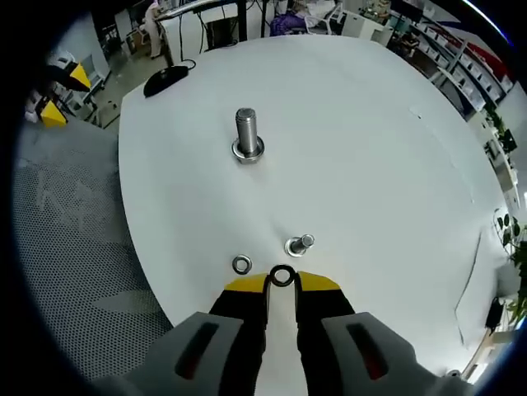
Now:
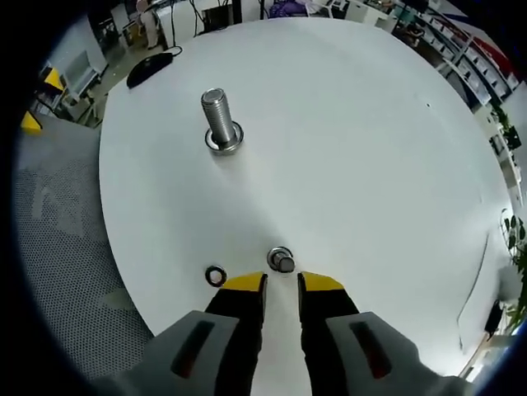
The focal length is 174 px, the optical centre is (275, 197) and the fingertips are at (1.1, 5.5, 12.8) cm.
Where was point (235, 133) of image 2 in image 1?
[257, 145]
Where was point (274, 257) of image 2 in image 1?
[294, 250]
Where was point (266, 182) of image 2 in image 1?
[284, 187]
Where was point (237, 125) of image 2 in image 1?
[259, 139]
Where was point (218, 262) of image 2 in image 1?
[243, 252]
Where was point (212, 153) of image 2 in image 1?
[236, 161]
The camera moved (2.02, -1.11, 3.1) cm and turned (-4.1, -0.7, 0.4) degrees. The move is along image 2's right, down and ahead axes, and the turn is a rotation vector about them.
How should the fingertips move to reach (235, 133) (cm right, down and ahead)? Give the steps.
Same point in image 1: (257, 145)
Lens distortion: too large to triangulate
Depth ≈ 15.4 cm
Right of the camera ≈ -3.8 cm
Down from the camera ≈ -6.1 cm
Offset = (right, down, depth) - fingertips = (-3.8, -6.1, 15.4) - (1.1, 5.5, 12.8) = (-4.9, -11.6, 2.6) cm
Is that point where the fingertips would close? no
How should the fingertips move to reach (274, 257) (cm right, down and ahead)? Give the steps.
Same point in image 1: (294, 250)
Lens distortion: small
Without the rotation = (294, 250) rotated by (4.1, 0.7, -0.4) degrees = (296, 237)
Shift in x = 296 - 274 = 22 px
Pixels from centre = 296 - 275 = 21 px
Depth = (focal length · move right - pixels from centre · move ahead) / shift = (174 · 2.02 - 21 · 3.1) / 22 = (351.48 - 65.1) / 22 = 286.38 / 22 = 13.0 cm
Right of the camera ≈ -0.1 cm
Down from the camera ≈ 4.7 cm
Offset = (right, down, depth) - fingertips = (-0.1, 4.7, 13.0) - (1.1, 5.5, 12.8) = (-1.2, -0.8, 0.2) cm
Is that point where the fingertips would close? yes
